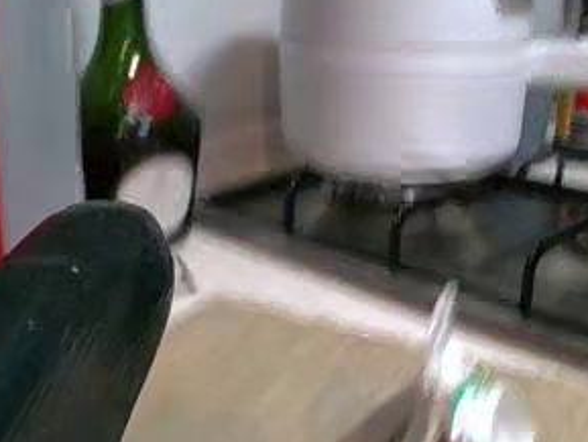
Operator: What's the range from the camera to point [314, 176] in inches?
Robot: Roughly 27.7 inches
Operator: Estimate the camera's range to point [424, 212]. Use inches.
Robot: Roughly 24.8 inches
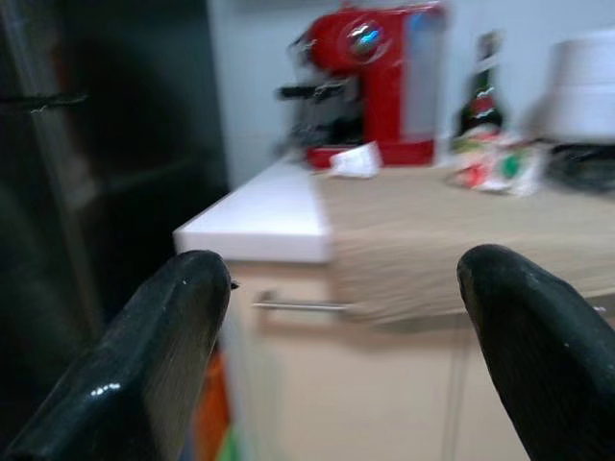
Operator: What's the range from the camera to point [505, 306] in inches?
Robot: Roughly 3.1 inches
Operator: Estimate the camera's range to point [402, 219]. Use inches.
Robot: Roughly 19.2 inches
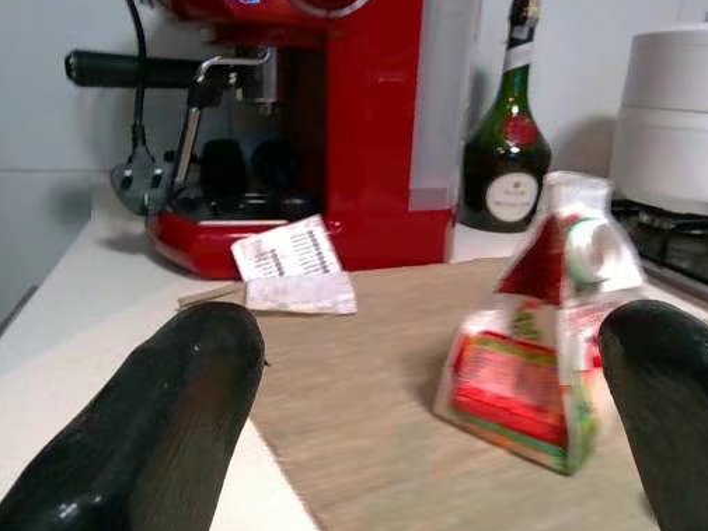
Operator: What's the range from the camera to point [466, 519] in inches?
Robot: Roughly 8.4 inches
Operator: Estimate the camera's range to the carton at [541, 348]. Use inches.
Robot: Roughly 9.4 inches
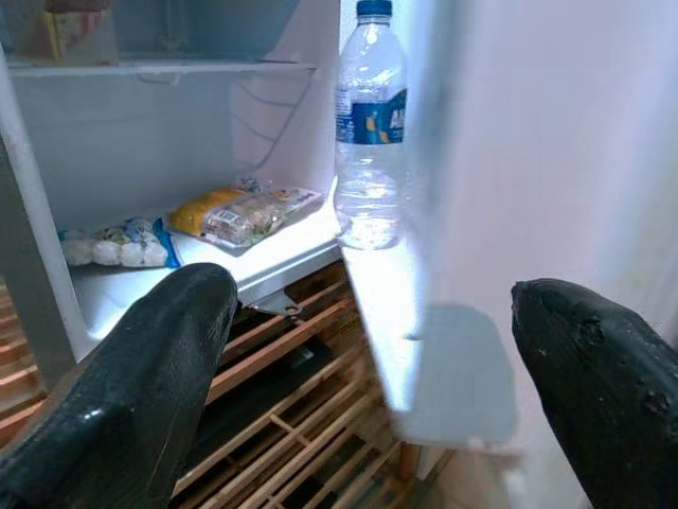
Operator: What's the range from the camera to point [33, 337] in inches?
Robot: Roughly 12.6 inches
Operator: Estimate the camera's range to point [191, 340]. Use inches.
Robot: Roughly 2.9 inches
